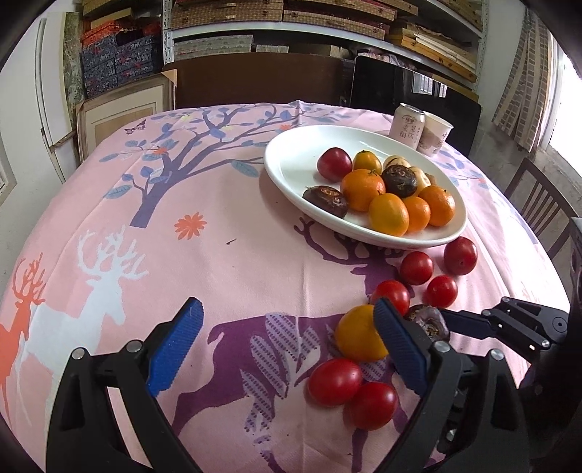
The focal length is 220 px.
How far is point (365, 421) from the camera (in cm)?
8.7
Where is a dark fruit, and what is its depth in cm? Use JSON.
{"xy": [326, 197], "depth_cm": 18.4}
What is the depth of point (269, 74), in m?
0.85
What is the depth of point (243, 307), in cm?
15.0
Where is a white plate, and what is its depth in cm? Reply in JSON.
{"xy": [291, 155], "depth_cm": 27.1}
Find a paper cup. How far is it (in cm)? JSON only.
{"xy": [437, 128], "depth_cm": 32.8}
